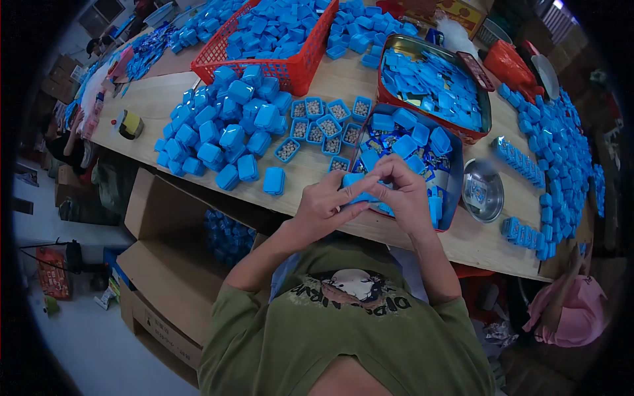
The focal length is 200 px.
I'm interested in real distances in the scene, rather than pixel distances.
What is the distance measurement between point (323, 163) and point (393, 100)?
23.3cm

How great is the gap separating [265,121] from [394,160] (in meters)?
0.293

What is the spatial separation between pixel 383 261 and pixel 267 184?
1.073 feet

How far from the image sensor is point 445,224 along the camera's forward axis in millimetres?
401

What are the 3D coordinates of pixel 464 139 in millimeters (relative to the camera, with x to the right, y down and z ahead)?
(386, -178, 442)

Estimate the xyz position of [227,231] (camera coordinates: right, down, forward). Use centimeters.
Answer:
(-56.6, 16.6, 108.2)

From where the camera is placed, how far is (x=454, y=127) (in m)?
0.408

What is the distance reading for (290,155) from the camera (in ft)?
1.522

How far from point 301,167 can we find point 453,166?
39.0cm

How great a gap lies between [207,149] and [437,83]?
652 millimetres

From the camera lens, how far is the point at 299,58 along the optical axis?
36.6cm

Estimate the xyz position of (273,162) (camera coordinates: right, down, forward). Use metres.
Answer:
(-0.123, -0.101, 0.477)

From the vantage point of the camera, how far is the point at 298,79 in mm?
435

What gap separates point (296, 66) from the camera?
39.0 centimetres

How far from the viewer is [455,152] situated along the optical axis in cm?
42.9

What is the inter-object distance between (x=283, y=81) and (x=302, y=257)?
471 mm

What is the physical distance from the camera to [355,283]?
1.092ft

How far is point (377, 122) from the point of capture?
456 mm
